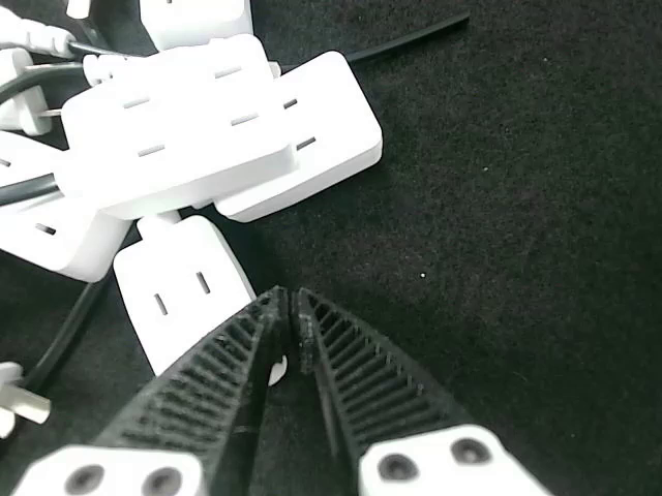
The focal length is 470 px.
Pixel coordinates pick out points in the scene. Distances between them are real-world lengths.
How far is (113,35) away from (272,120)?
3.04 inches

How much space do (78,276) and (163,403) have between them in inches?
2.51

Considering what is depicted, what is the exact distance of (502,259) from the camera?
0.140m

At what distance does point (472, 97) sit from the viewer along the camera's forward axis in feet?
0.489

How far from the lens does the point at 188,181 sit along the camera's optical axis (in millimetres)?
114

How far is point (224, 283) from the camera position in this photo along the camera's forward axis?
123 mm

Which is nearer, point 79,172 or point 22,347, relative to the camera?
point 79,172

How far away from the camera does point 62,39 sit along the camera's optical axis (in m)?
0.144

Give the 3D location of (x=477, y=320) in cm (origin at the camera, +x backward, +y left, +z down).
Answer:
(-13.7, -4.4, 2.3)

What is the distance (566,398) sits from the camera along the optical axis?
13.3 cm

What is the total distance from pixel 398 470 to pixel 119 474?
40mm

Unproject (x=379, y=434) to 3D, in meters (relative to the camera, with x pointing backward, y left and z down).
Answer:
(-0.079, -0.009, 0.033)

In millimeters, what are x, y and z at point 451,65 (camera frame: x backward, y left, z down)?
(-151, -40, -56)

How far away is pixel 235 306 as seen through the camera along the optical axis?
0.400 ft

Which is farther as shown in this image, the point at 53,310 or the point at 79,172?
the point at 53,310

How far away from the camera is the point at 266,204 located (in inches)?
5.23

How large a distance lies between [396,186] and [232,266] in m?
0.056

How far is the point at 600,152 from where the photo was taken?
14.6 centimetres

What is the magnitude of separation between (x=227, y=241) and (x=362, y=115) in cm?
5.4

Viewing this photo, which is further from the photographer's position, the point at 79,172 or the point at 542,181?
the point at 542,181

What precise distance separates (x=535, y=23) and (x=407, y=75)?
4.6 cm
